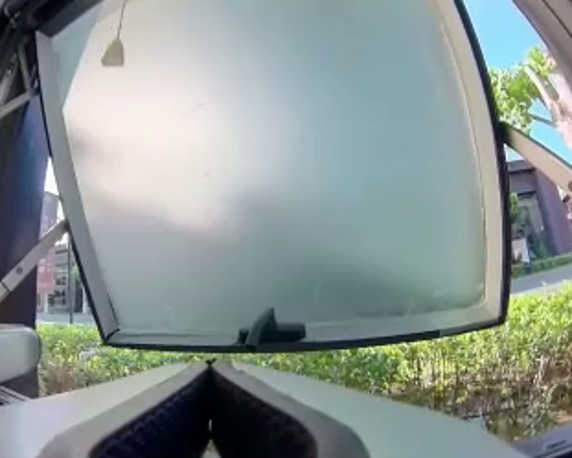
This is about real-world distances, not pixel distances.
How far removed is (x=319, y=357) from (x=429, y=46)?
1.094 m

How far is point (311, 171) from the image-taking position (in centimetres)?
45.4

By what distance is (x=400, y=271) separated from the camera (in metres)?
0.464

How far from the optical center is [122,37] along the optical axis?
42.8cm

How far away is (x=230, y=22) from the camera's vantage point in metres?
0.415

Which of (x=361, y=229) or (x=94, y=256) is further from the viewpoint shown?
(x=94, y=256)

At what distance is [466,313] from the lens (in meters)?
0.447

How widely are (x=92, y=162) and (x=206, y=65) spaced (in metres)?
0.316

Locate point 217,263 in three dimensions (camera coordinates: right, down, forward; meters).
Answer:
(-0.123, 0.065, 0.498)

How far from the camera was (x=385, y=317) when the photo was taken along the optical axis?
1.565ft

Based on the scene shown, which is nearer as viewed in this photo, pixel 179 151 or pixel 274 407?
pixel 274 407

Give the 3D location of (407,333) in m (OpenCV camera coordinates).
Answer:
(0.205, 0.170, 0.448)

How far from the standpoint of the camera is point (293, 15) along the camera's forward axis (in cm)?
40.5

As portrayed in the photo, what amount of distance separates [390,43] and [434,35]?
0.076 m

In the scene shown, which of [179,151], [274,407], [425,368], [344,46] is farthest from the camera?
[425,368]

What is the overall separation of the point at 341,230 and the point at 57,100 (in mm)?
655

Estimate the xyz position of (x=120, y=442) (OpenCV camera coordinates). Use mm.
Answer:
(-36, 51, 48)

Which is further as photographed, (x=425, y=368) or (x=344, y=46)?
(x=425, y=368)

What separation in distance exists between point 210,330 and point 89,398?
496 mm

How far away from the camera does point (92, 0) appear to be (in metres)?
0.393

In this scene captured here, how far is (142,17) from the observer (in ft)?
1.369

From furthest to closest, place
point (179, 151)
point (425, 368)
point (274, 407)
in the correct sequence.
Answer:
1. point (425, 368)
2. point (179, 151)
3. point (274, 407)

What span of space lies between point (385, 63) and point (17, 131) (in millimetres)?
700
